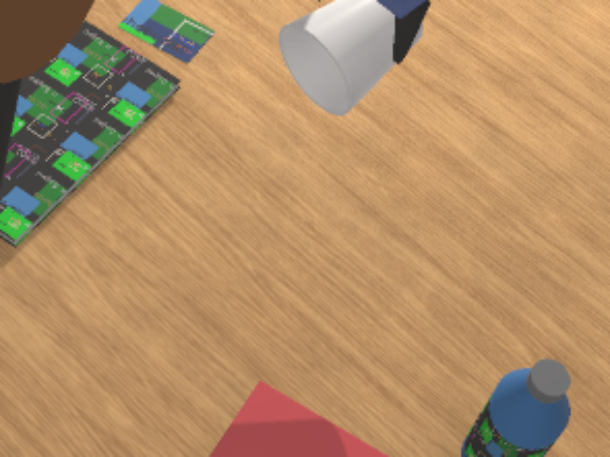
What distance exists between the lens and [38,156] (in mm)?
1101

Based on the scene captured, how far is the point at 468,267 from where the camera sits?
1112mm

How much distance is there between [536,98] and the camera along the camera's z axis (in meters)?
1.236

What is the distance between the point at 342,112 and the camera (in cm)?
95.7
